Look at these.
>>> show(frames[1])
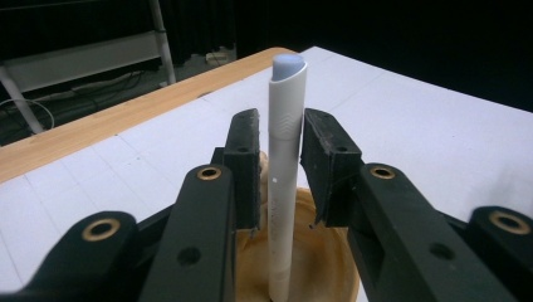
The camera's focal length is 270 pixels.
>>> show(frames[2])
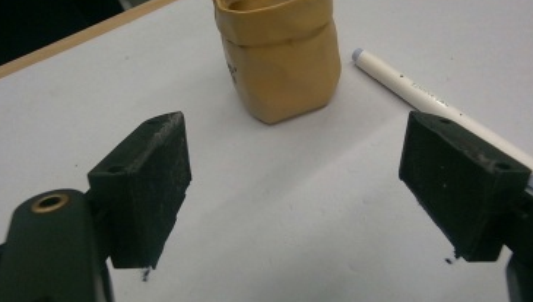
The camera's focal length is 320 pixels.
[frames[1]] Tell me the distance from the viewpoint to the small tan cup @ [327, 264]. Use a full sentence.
Measured from the camera, the small tan cup @ [327, 264] is 6.5 inches away.

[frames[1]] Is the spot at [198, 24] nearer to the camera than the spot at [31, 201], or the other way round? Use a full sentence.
Between the spot at [31, 201] and the spot at [198, 24], the one that comes first in depth is the spot at [31, 201].

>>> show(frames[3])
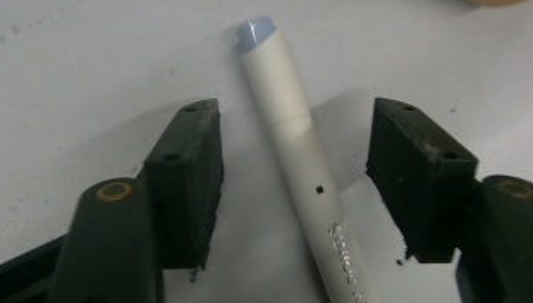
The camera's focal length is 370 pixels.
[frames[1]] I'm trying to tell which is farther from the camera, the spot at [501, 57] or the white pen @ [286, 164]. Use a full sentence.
Of the spot at [501, 57] and the white pen @ [286, 164], the one farther from the camera is the spot at [501, 57].

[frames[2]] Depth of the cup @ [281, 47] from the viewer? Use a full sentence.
The distance from the camera to the cup @ [281, 47] comes out to 6.7 inches.

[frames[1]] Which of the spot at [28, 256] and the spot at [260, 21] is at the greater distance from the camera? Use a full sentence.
Ranking the spot at [28, 256] and the spot at [260, 21] by depth, the farther comes out as the spot at [260, 21].

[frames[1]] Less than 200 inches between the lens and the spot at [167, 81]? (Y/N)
Y.

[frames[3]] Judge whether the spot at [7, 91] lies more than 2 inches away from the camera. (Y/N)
Y.

